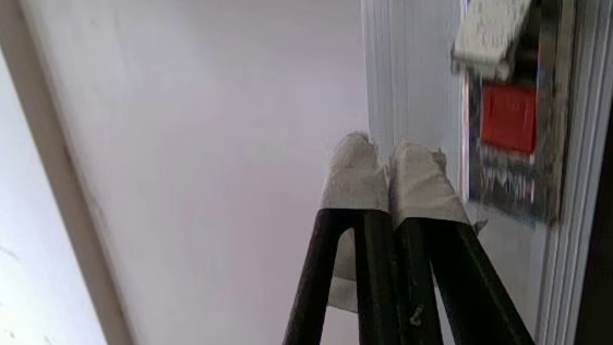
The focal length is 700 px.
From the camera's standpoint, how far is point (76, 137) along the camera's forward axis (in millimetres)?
868

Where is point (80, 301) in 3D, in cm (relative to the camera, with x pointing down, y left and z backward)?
(18.9, 33.2, -104.2)

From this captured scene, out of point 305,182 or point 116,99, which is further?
point 116,99

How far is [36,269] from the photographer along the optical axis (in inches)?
43.52

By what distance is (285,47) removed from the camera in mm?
541

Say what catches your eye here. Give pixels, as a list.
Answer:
- small red latch (507, 117)

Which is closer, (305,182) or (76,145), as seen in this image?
(305,182)

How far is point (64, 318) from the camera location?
112.8 centimetres

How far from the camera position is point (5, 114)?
0.89m

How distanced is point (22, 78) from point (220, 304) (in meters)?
0.35

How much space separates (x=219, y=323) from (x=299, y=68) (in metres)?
0.41

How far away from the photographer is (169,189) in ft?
2.52

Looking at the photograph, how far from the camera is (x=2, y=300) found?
1.35 metres

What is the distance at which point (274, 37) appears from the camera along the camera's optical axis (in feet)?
1.79

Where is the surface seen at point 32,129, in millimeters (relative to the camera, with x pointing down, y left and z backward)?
(-52, 333, -872)

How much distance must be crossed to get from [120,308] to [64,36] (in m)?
0.44

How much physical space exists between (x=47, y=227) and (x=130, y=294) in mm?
146
